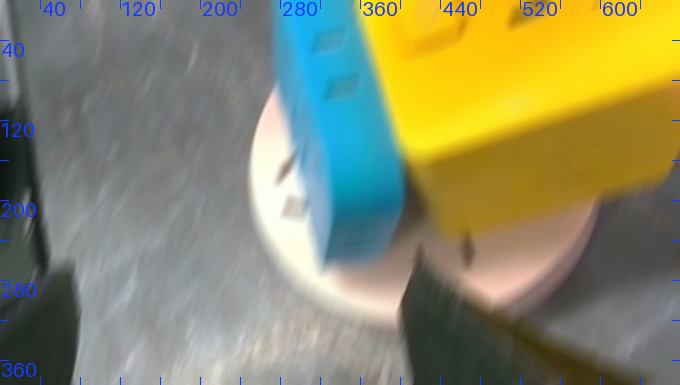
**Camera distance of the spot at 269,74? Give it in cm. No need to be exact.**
26

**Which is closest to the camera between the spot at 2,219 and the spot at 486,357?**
spot at 486,357

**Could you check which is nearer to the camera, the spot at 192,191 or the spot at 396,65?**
spot at 396,65

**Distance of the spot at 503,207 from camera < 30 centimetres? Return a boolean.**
true

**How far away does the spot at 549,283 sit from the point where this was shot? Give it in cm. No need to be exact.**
19

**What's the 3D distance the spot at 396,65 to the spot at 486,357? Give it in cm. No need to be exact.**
7

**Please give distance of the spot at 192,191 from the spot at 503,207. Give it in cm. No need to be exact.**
12

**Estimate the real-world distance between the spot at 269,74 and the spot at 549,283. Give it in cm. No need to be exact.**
13

